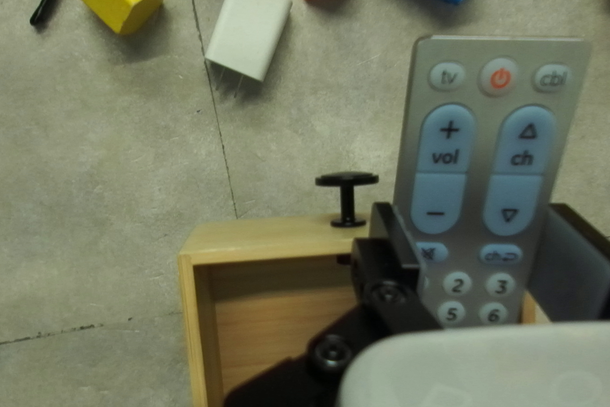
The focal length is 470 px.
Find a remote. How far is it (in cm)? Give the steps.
Pixel: (493, 89)
Opposite edges: (398, 166), (551, 188)
Size in pixels = √((551 − 398)² + (188 − 166)²) = 155 px
Actual size ≈ 4.8 cm
Distance from the camera = focal length × actual size ÷ size in pixels = 470 × 4.8 ÷ 155 = 14.6 cm
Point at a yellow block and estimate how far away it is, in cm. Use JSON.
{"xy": [125, 0], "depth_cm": 26.8}
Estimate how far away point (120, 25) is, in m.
0.28
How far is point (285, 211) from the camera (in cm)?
34.2
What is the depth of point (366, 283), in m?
0.12
